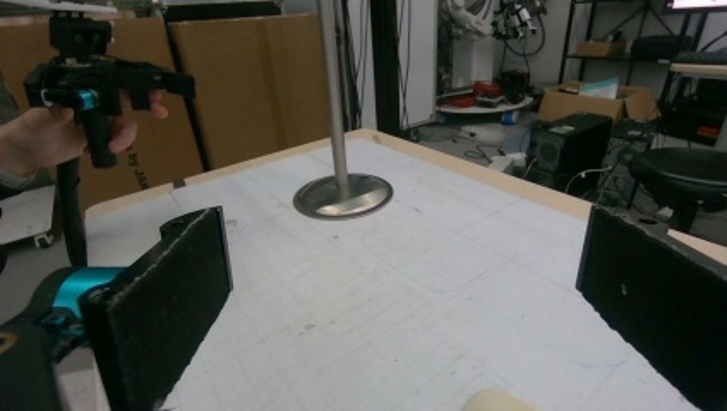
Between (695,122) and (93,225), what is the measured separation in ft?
10.228

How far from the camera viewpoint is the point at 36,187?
2.190 meters

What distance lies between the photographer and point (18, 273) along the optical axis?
1557mm

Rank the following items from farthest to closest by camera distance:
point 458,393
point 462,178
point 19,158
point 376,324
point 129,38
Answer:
point 129,38 → point 462,178 → point 19,158 → point 376,324 → point 458,393

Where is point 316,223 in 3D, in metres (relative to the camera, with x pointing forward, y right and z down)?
(0.488, -0.061, 0.024)

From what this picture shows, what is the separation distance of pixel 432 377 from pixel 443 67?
10.414 feet

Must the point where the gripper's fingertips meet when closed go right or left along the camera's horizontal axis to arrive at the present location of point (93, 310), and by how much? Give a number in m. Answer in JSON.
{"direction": "left", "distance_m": 0.049}

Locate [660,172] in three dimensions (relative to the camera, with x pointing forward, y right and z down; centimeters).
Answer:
(102.7, 82.8, -9.1)

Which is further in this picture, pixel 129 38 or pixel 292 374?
pixel 129 38

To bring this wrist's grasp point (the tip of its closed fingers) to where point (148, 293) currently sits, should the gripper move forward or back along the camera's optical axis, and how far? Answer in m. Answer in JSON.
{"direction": "back", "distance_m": 0.049}

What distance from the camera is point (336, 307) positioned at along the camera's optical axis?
0.348 meters

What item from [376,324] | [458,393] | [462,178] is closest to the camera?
[458,393]

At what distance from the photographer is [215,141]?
1850mm

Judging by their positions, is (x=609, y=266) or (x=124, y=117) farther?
(x=124, y=117)

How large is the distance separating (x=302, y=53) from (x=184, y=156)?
81.4cm

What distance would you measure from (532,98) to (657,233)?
3.409m

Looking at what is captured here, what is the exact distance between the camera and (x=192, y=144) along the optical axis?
6.153 feet

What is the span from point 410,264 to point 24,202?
2.485 m

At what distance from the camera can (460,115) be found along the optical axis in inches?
123.28

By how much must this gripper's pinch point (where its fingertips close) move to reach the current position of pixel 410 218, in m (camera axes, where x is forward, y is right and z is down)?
(0.370, 0.053, 0.011)

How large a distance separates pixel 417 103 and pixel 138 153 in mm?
1771

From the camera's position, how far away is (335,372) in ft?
0.938

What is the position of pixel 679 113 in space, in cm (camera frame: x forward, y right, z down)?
(239.3, 205.0, -59.0)

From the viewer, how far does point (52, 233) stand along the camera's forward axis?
1770mm

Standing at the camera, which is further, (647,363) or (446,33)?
(446,33)

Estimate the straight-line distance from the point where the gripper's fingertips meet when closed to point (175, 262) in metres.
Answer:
0.061

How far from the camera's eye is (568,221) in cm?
44.9
